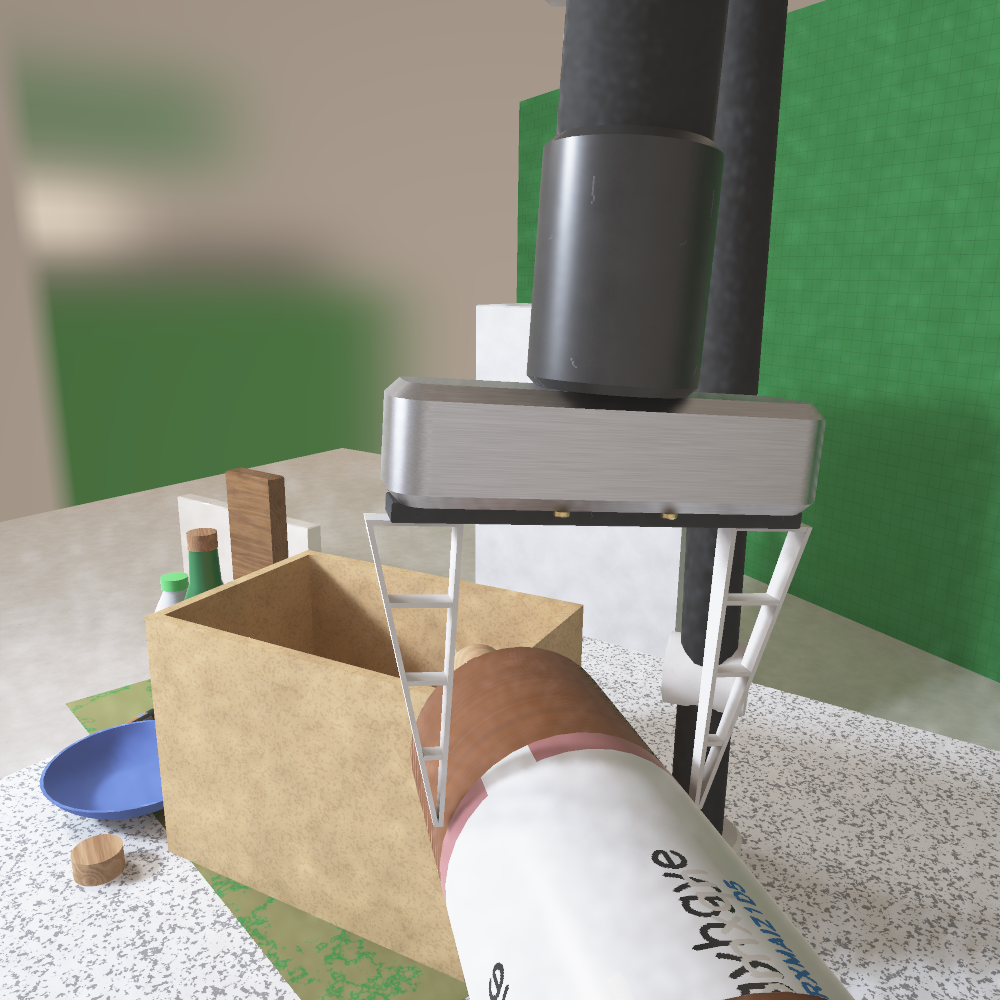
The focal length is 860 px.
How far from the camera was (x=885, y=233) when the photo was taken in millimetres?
3352

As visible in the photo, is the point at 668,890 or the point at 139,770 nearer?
the point at 668,890

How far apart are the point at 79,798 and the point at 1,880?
106 mm

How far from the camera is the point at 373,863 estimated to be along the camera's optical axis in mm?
636

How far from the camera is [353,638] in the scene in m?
0.852

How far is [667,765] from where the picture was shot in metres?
0.895

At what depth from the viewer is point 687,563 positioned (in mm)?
659

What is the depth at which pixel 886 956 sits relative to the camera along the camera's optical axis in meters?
0.646

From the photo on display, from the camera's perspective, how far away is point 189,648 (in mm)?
681

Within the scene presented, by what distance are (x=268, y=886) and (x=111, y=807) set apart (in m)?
0.209

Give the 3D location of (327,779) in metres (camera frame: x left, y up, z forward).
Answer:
(0.128, -0.207, 0.639)

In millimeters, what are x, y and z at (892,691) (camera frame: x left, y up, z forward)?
(-1397, -682, 3073)

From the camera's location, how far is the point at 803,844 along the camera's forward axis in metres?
0.773

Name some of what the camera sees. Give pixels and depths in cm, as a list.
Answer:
- bowl (107, 774): 86.1 cm
- cylinder (97, 860): 71.1 cm

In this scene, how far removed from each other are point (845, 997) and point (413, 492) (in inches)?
6.17

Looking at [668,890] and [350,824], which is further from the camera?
[350,824]

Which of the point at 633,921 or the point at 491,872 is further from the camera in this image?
the point at 491,872

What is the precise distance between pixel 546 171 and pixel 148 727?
83.1 centimetres
